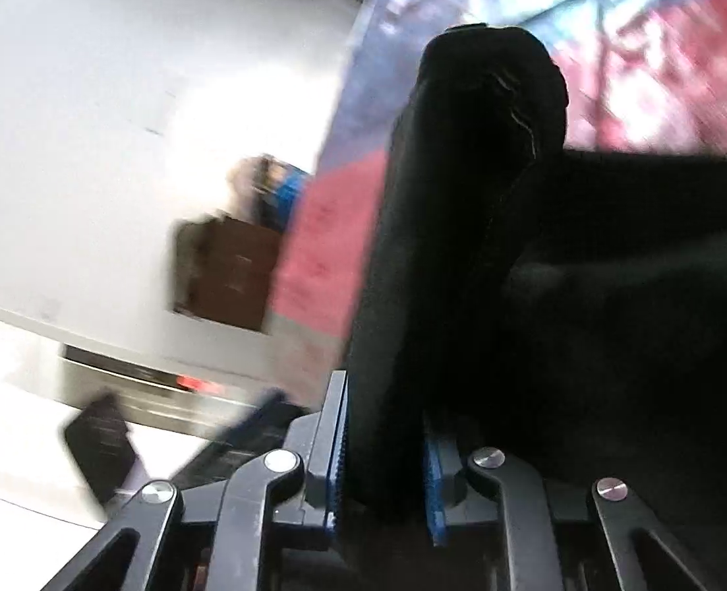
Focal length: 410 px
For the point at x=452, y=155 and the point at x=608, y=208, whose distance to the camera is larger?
the point at x=608, y=208
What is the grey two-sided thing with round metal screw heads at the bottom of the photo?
It is a gripper, with its jaws closed around something dark.
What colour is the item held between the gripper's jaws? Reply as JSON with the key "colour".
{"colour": "black"}
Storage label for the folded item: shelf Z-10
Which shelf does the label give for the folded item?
The label gives shelf Z-10.
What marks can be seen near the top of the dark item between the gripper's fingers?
Thin, pale wavy lines
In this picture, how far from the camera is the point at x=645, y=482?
0.106 m
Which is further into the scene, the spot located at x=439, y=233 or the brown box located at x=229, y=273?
the brown box
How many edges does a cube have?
A cube has twelve edges.
